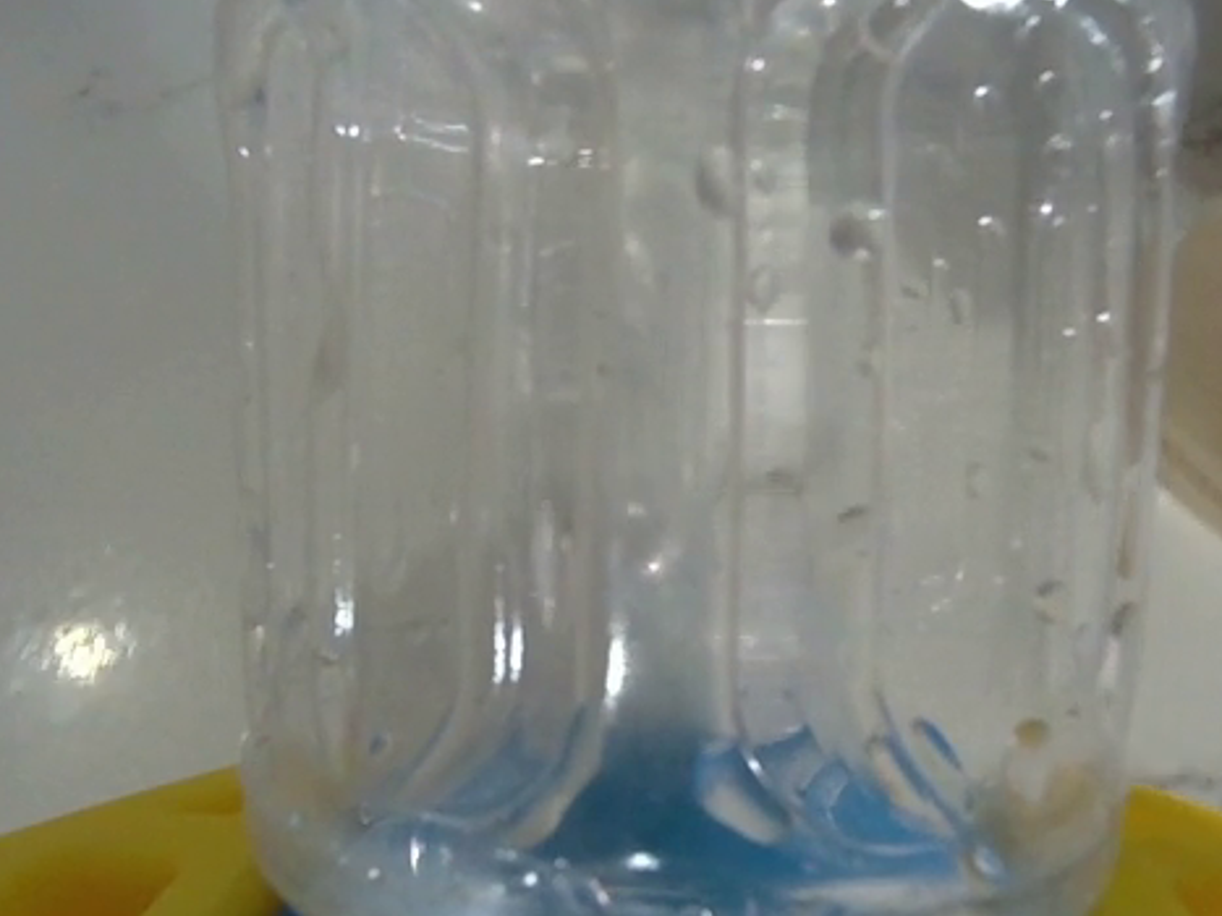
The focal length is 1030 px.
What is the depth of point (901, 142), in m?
0.11
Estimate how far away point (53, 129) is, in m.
0.10
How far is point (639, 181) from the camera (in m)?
0.11
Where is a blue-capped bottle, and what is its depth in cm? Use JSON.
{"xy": [702, 210], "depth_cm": 11.1}
